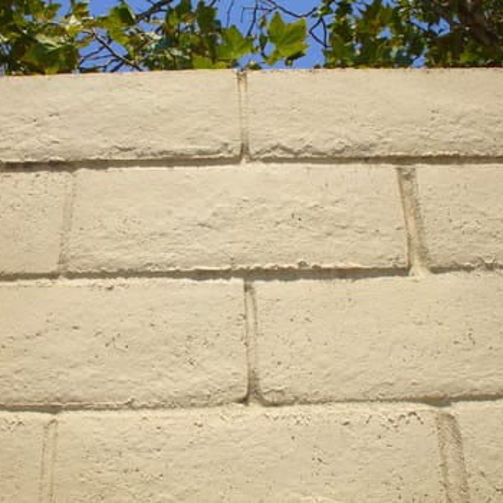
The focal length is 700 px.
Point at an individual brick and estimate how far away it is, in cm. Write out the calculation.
Pixel: (237, 217)
Endpoints: (74, 220), (401, 217)
Size in pixels = √((401 − 74)² + (220 − 217)²) = 327 px
True size ≈ 39.0 cm
Distance = focal length × true size / size in pixels = 700 × 39.0 / 327 = 83.5 cm
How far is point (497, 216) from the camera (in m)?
0.842
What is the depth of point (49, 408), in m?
0.774
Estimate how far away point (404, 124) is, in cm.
87.6
